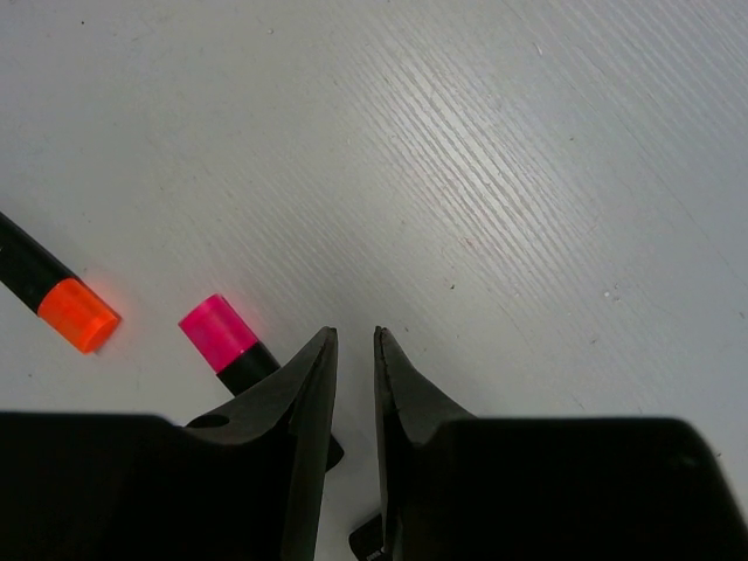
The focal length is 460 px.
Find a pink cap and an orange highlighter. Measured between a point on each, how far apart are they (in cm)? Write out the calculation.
Pink cap: pixel (214, 327), depth ≈ 22.5 cm
Orange highlighter: pixel (44, 285), depth ≈ 23.2 cm
Offset in the image plane ≈ 9.3 cm
Depth offset = 23.2 - 22.5 = 0.7 cm
Total distance = √(offset in the image plane² + depth offset²) = √(9.3² + 0.7²) = 9.3 cm
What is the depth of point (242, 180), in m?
0.233
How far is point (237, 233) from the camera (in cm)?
23.5
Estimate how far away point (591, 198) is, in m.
0.216
